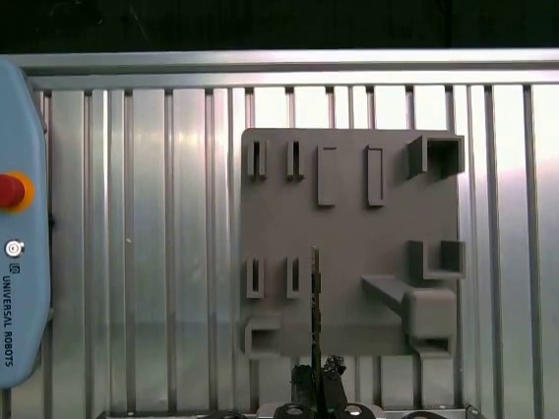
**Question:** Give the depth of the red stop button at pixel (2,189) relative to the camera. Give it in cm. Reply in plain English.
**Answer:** The distance between the lens and the red stop button at pixel (2,189) is 32.9cm.

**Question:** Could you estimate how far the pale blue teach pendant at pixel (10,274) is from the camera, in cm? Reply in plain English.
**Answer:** The camera sees the pale blue teach pendant at pixel (10,274) at a depth of 34.5cm.

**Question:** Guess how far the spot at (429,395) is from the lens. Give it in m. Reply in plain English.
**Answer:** Along the camera's viewing axis, the spot at (429,395) is 0.365m out.

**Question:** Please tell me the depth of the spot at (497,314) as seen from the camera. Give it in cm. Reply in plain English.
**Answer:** In camera coordinates, the spot at (497,314) has a depth of 36.8cm.

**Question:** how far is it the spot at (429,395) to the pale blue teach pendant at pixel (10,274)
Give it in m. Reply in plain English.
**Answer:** Between the spot at (429,395) and the pale blue teach pendant at pixel (10,274), the distance is 0.401m.

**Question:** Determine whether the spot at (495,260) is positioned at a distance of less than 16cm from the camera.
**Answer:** No.

